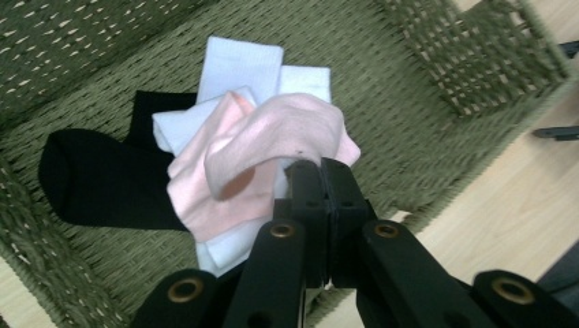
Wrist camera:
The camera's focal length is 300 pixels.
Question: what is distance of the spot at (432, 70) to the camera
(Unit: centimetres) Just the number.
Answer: 31.0

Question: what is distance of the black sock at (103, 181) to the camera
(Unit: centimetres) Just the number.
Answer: 24.3

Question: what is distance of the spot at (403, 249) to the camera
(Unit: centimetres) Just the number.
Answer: 6.5

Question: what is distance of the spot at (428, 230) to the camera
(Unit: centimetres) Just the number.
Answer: 31.0

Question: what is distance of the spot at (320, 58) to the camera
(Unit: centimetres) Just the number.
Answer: 29.5

